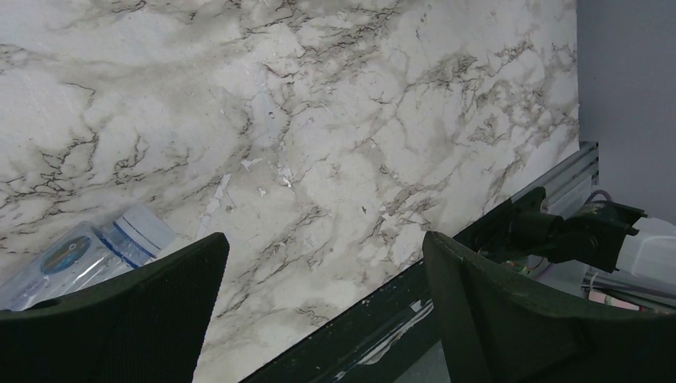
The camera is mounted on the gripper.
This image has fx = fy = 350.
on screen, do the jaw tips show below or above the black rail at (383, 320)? The jaw tips appear above the black rail at (383, 320) in the picture.
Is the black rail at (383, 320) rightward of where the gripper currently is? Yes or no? Yes
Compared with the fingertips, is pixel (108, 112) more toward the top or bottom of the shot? Pixel (108, 112) is closer to the top edge than the fingertips.
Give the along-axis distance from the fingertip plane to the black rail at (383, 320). That'd be 6.1 centimeters.
